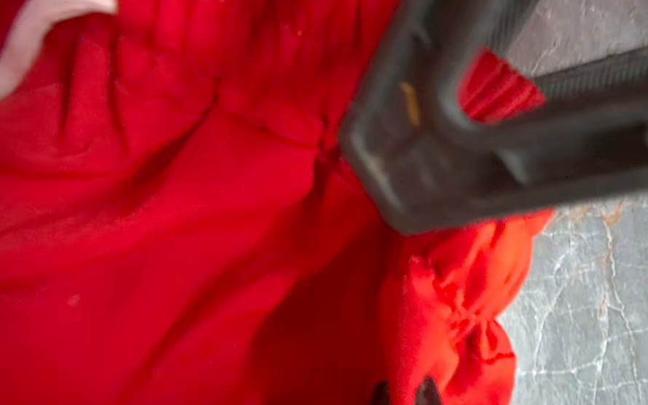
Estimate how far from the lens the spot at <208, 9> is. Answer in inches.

4.5 inches

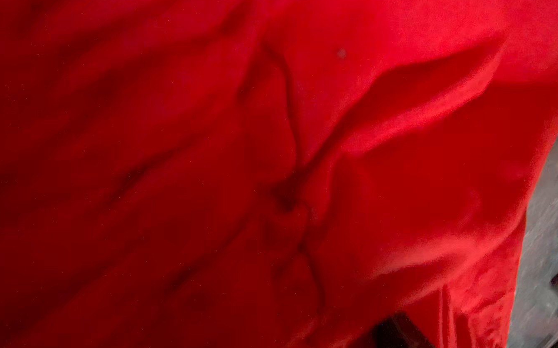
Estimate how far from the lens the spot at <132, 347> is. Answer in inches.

3.3 inches

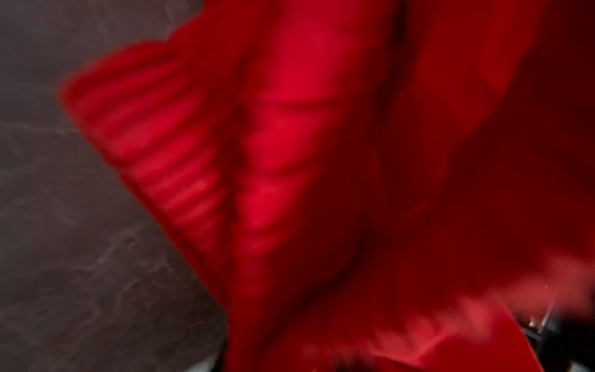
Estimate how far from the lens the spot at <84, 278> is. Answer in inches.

2.5 inches

